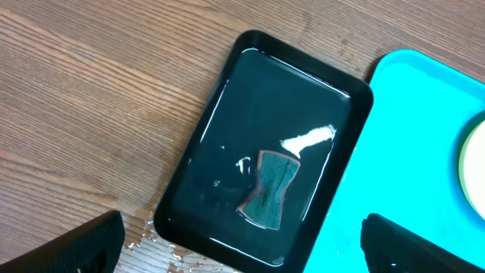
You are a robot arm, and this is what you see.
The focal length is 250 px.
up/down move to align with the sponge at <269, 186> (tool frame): 11.5 cm down
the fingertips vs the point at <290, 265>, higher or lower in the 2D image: higher
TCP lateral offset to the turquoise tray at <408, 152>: 23.3 cm right
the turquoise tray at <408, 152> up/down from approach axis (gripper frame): 9.7 cm down
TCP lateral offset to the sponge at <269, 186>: 3.2 cm right
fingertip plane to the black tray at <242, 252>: 14.9 cm
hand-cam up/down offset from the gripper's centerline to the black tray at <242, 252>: 20.1 cm down
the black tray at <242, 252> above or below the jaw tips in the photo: below
